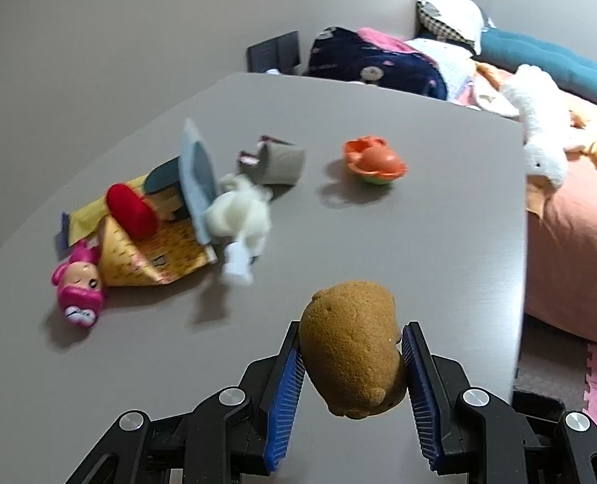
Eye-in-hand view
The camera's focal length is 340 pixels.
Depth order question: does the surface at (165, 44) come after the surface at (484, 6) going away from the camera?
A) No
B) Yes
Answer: A
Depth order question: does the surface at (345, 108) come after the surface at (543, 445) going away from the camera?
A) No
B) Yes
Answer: B
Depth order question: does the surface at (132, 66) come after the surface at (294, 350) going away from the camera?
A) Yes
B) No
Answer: A
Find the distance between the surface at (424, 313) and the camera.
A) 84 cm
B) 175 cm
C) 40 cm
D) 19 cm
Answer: D
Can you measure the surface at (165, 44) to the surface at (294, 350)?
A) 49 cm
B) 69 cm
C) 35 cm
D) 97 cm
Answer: A
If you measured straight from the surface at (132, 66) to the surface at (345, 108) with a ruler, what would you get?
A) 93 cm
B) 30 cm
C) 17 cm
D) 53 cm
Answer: B
